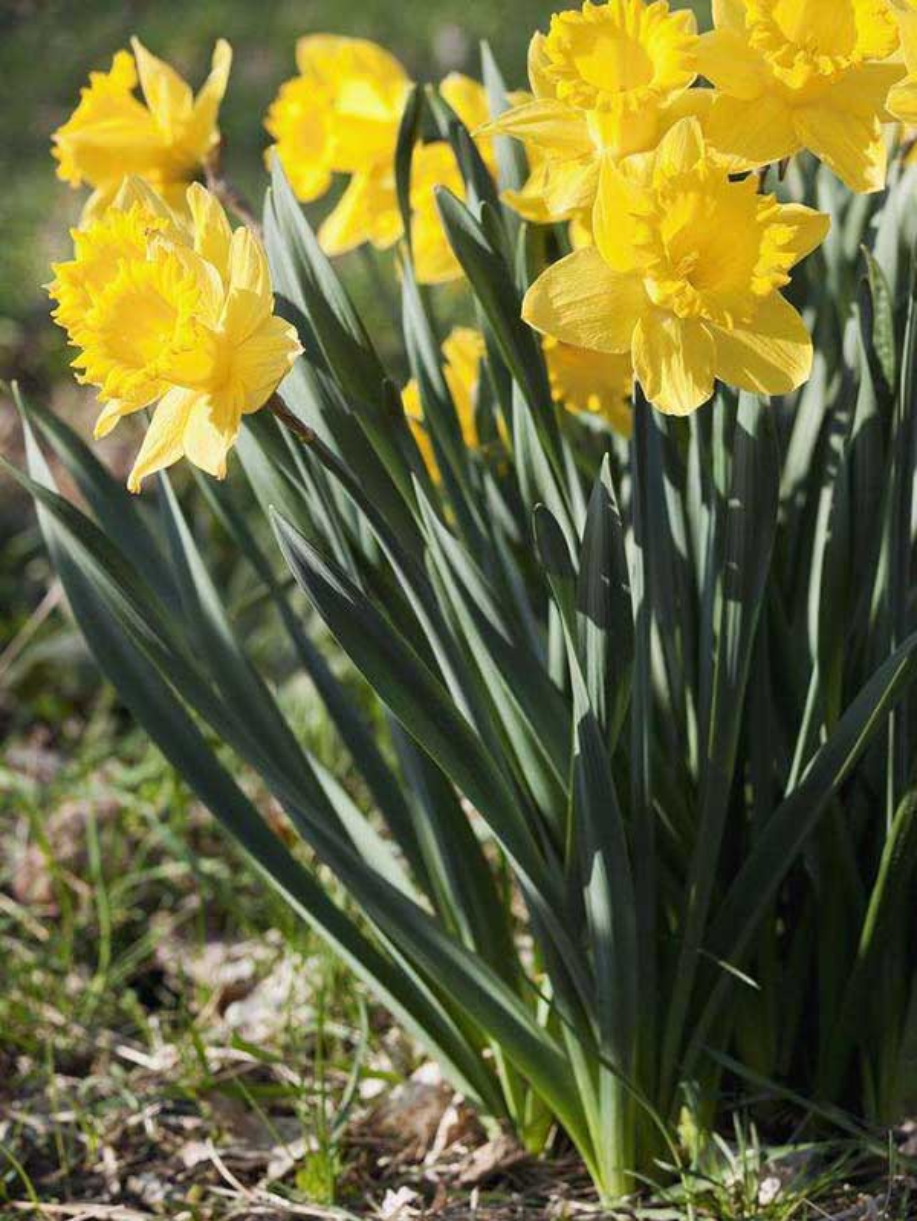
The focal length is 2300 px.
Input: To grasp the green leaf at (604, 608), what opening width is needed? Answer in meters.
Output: 0.018 metres
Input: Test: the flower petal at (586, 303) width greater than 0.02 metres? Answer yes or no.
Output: yes
